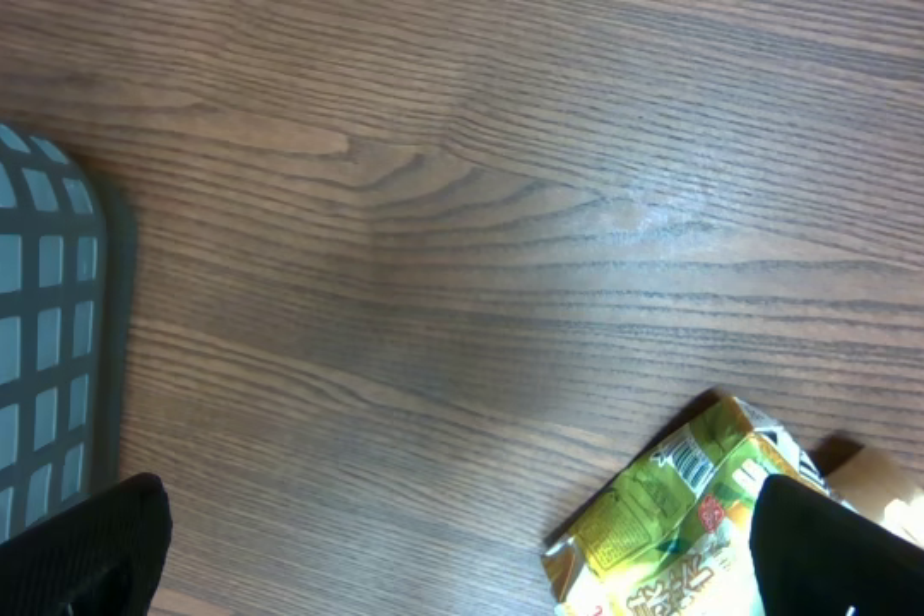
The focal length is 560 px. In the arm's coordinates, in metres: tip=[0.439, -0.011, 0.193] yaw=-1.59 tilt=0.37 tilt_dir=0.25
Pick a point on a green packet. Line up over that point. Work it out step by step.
Green packet: at (651, 556)
Where the gripper would land: (486, 334)
Error right in the picture ≈ 0.079 m
Error up in the picture ≈ -0.097 m
Picture right, in the arm's axes = (cos(yaw), sin(yaw)) = (cos(-1.59), sin(-1.59)) = (-0.019, -1.000)
Picture up, in the arm's axes = (-sin(yaw), cos(yaw)) = (1.000, -0.019)
Move = error right × picture right + error up × picture up = 0.079 × (-0.019, -1.000) + (-0.097) × (1.000, -0.019) = (-0.099, -0.077) m
Target = tip + move = (0.439, -0.011) + (-0.099, -0.077) = (0.340, -0.088) m
Length of the move = √((-0.099)² + (-0.077)²) = 0.125 m
Already lined up (within 0.02 m)? 0.125 ≥ 0.02, so no
